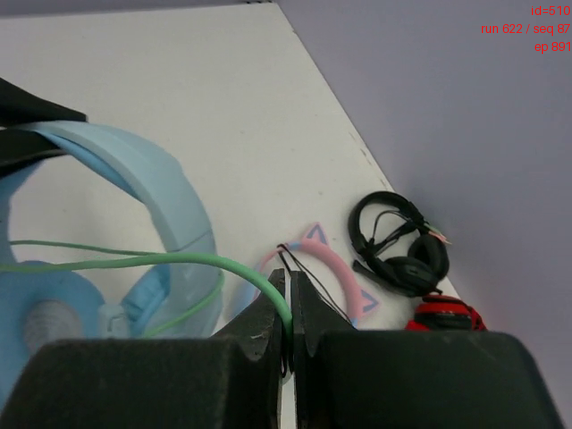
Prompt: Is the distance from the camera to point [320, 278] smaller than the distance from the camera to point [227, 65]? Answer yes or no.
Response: yes

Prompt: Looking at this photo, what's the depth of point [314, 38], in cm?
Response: 74.8 cm

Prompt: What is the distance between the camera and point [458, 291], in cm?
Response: 65.3 cm

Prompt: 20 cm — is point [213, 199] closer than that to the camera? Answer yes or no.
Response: no

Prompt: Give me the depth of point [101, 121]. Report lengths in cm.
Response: 55.1 cm

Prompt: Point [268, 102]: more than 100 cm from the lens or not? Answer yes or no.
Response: no

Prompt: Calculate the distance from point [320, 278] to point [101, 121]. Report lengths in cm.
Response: 42.9 cm

